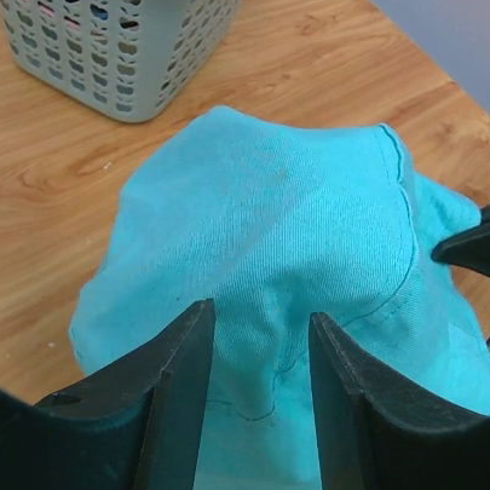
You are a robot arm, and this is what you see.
**Question:** Is the basket at (117, 35) to the gripper's left or to its right?
**Answer:** Left.

**Question:** What's the approach-axis offset to the basket at (117, 35) from the fingertips? I need it in mm.
**Answer:** 271mm.

**Question:** Along the gripper's pointing direction, would the hat at (280, 223) lie beyond a 20mm advance? Yes or no?
**Answer:** Yes.

**Question:** Is the hat at (280, 223) left or right of the gripper, and by how much? I need it in mm.
**Answer:** Right by 6mm.

